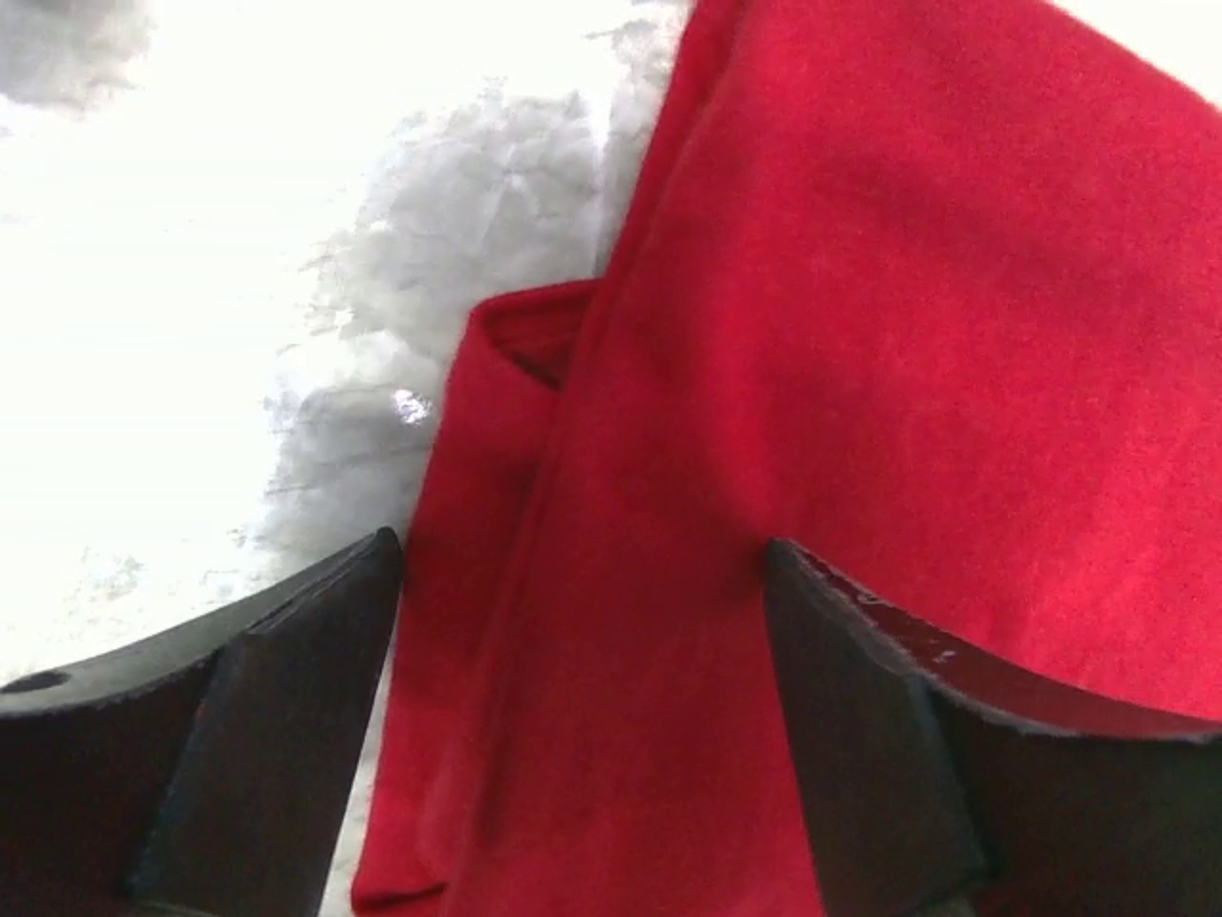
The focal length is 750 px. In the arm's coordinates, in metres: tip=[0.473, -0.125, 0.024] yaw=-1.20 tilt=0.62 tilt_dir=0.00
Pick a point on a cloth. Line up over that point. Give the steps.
Cloth: at (898, 329)
Where the gripper would land: (578, 552)
Gap right in the image ≈ 0.068 m
Gap up in the image ≈ 0.042 m
Image right, in the arm's axes = (cos(yaw), sin(yaw)) = (cos(-1.20), sin(-1.20)) = (0.362, -0.932)
Image up, in the arm's axes = (-sin(yaw), cos(yaw)) = (0.932, 0.362)
Move = gap right * image right + gap up * image up = 0.068 * (0.362, -0.932) + 0.042 * (0.932, 0.362) = (0.064, -0.048) m
Target = tip + move = (0.473, -0.125) + (0.064, -0.048) = (0.537, -0.173) m
Length of the move = sqrt(0.064^2 + (-0.048)^2) = 0.080 m
Lined up before moving (within 0.02 m)? 0.080 >= 0.02, so no
